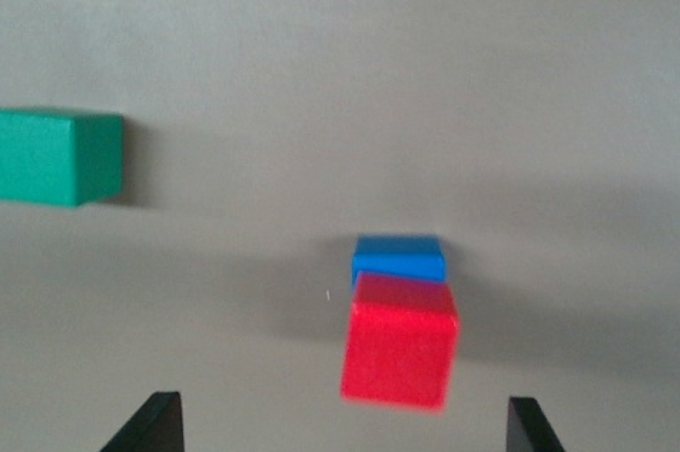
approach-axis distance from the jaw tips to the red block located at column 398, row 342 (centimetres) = 10
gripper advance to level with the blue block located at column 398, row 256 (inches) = 6
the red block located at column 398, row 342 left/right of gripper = right
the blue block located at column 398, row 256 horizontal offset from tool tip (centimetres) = right: 2
